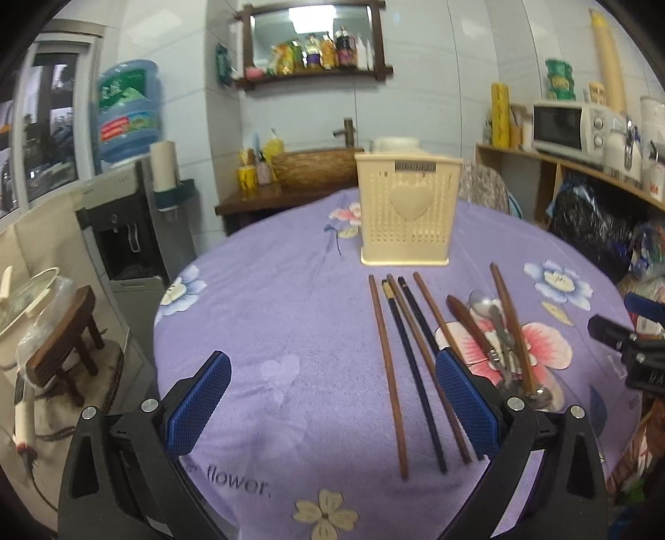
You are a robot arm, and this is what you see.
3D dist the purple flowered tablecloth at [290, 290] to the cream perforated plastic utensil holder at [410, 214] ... 18.3 cm
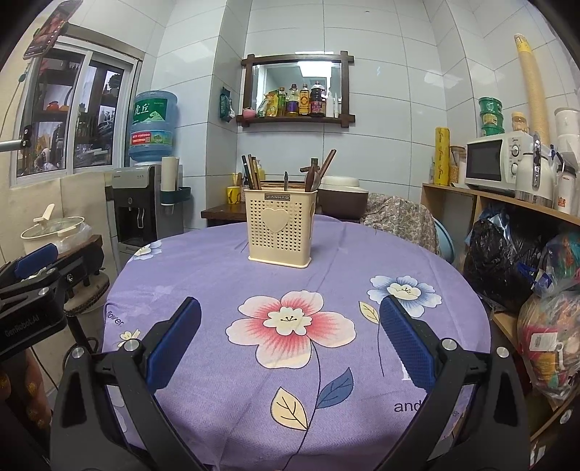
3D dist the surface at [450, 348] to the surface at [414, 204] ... 101.0 cm
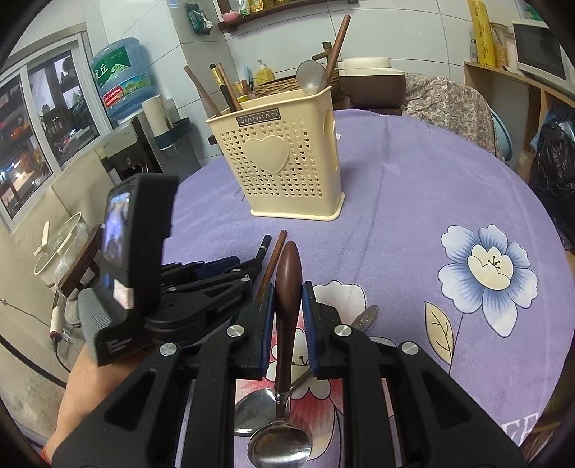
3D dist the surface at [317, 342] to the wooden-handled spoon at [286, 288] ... 4.6 cm
